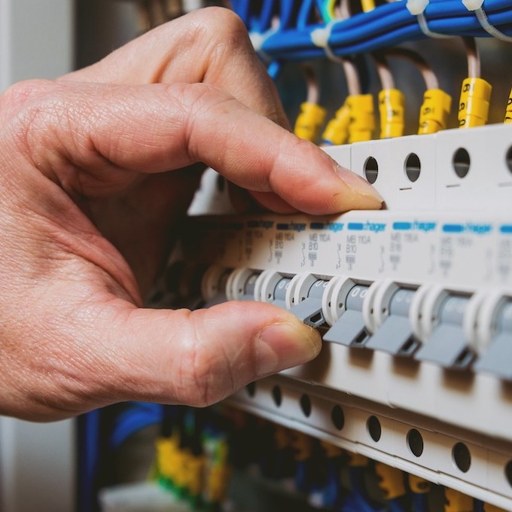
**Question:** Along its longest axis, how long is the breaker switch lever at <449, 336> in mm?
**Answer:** About 17 mm

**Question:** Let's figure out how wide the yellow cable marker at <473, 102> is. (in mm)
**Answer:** About 8 mm

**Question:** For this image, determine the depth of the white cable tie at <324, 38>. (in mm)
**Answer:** About 330 mm

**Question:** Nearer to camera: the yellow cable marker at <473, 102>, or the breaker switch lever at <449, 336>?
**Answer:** The breaker switch lever

